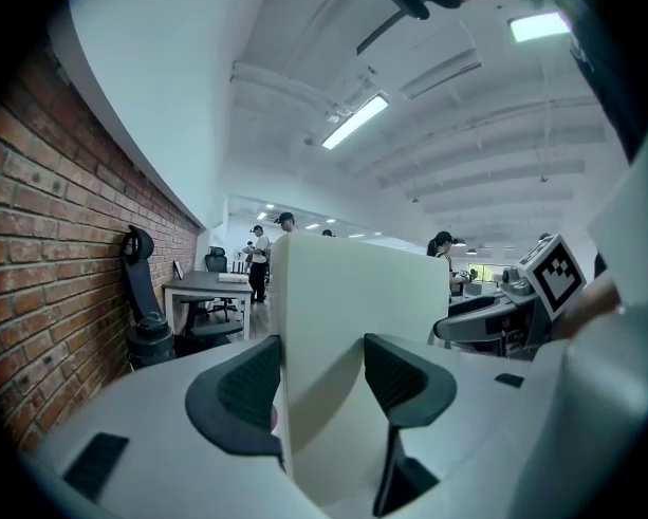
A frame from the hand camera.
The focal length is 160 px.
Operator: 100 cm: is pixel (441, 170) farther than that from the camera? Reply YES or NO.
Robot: YES
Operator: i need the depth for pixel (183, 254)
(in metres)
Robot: 1.536 m
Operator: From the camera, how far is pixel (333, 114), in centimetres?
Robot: 149.6 cm
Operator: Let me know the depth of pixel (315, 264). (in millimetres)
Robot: 97 mm
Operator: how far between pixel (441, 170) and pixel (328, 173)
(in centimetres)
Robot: 267.0 cm
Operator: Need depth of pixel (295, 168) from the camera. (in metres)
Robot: 3.040 m
